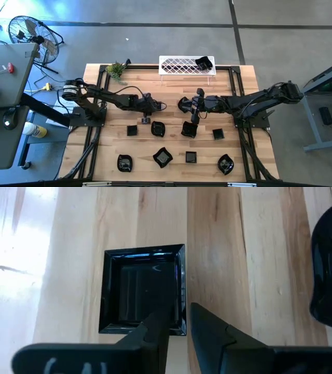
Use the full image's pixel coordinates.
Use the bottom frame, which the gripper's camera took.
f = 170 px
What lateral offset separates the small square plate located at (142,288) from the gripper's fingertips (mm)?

left by 28 mm

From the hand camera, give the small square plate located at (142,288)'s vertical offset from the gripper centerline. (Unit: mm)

up by 10 mm

